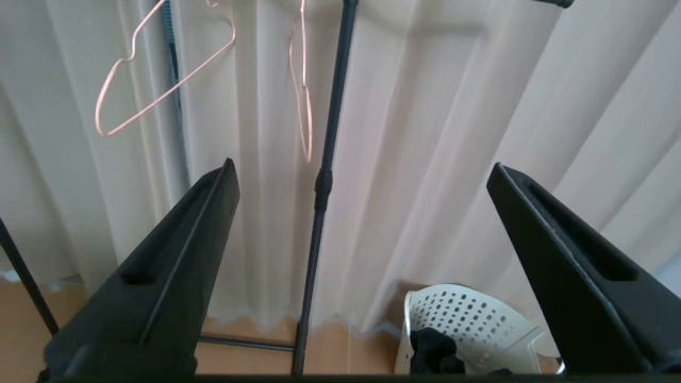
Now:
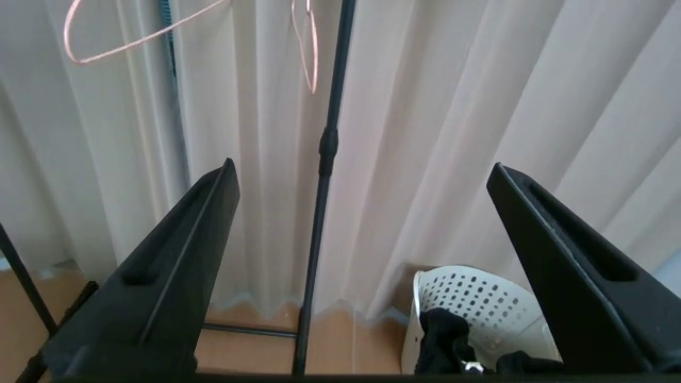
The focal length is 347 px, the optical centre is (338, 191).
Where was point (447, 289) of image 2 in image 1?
[438, 306]
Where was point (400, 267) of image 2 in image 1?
[394, 283]
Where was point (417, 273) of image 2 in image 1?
[408, 293]
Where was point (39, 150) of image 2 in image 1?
[51, 175]
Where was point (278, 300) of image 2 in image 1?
[276, 314]
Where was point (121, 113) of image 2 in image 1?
[129, 142]
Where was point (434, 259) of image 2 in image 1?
[427, 276]
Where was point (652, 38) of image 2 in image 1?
[624, 85]
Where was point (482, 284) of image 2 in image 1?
[472, 302]
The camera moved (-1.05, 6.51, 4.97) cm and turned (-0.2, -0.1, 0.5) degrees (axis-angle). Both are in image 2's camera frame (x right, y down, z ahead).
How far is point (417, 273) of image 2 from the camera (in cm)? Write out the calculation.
In image 1: (408, 293)
Lens distortion: small
Without the rotation = (408, 293) rotated by (0.2, 0.1, -0.5) degrees = (409, 291)
Parallax in y = 291 - 273 = 18 px
Pixels from centre = 291 - 191 = 100 px
Depth = (focal length · move down - pixels from centre · move ahead) / parallax = (347 · 6.51 - 100 · 4.97) / 18 = (2258.97 - 497) / 18 = 1761.97 / 18 = 97.9 cm
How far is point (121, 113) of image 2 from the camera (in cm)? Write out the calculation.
In image 1: (129, 142)
Lens distortion: small
Without the rotation = (129, 142) rotated by (0.2, 0.1, -0.5) degrees = (129, 143)
Parallax in y = 143 - 113 = 30 px
Pixels from centre = 143 - 191 = -48 px
Depth = (focal length · move down - pixels from centre · move ahead) / parallax = (347 · 6.51 - (-48) · 4.97) / 30 = (2258.97 - (-238.56)) / 30 = 2497.53 / 30 = 83.3 cm
